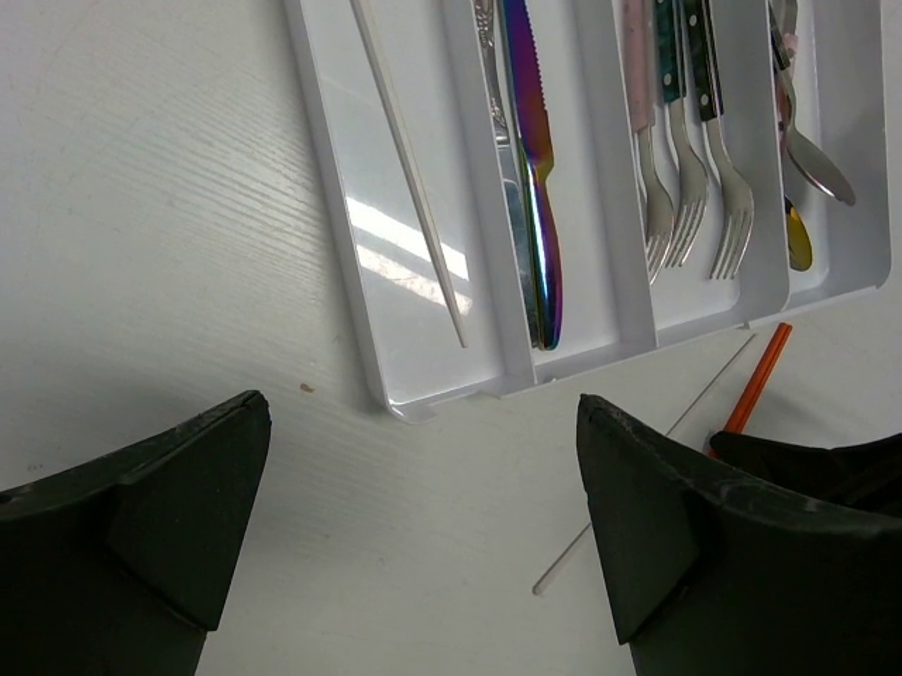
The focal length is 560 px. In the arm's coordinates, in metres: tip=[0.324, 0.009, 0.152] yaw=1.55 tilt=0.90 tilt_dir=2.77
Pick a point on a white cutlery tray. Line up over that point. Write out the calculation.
White cutlery tray: pixel (618, 320)
Going straight down, the gripper lands at: (320, 362)
Offset right in the picture ≈ 0.179 m
Offset up in the picture ≈ 0.021 m
Picture right, in the arm's axes = (cos(yaw), sin(yaw)) = (cos(1.55), sin(1.55)) = (0.021, 1.000)
Picture up, in the arm's axes = (-sin(yaw), cos(yaw)) = (-1.000, 0.021)
Move = offset right * picture right + offset up * picture up = 0.179 * (0.021, 1.000) + 0.021 * (-1.000, 0.021) = (-0.017, 0.179) m
Target = tip + move = (0.324, 0.009) + (-0.017, 0.179) = (0.307, 0.188) m
Length of the move = sqrt((-0.017)^2 + 0.179^2) = 0.180 m
Lined up before the move (within 0.02 m)? 0.180 >= 0.02, so no
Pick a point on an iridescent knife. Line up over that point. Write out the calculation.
Iridescent knife: pixel (530, 116)
Going straight down, the gripper lands at: (320, 362)
Offset right in the picture ≈ 0.111 m
Offset up in the picture ≈ 0.132 m
Picture right, in the arm's axes = (cos(yaw), sin(yaw)) = (cos(1.55), sin(1.55)) = (0.021, 1.000)
Picture up, in the arm's axes = (-sin(yaw), cos(yaw)) = (-1.000, 0.021)
Move = offset right * picture right + offset up * picture up = 0.111 * (0.021, 1.000) + 0.132 * (-1.000, 0.021) = (-0.130, 0.114) m
Target = tip + move = (0.324, 0.009) + (-0.130, 0.114) = (0.194, 0.123) m
Length of the move = sqrt((-0.130)^2 + 0.114^2) = 0.173 m
Lined up before the move (within 0.02 m)? 0.173 >= 0.02, so no
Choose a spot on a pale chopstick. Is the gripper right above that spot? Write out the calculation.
Pale chopstick: pixel (371, 21)
Going straight down, the gripper lands at: (320, 362)
Offset right in the picture ≈ 0.024 m
Offset up in the picture ≈ 0.168 m
Picture right, in the arm's axes = (cos(yaw), sin(yaw)) = (cos(1.55), sin(1.55)) = (0.021, 1.000)
Picture up, in the arm's axes = (-sin(yaw), cos(yaw)) = (-1.000, 0.021)
Move = offset right * picture right + offset up * picture up = 0.024 * (0.021, 1.000) + 0.168 * (-1.000, 0.021) = (-0.167, 0.028) m
Target = tip + move = (0.324, 0.009) + (-0.167, 0.028) = (0.157, 0.037) m
Length of the move = sqrt((-0.167)^2 + 0.028^2) = 0.169 m
Lined up (within 0.02 m)? 0.169 >= 0.02, so no
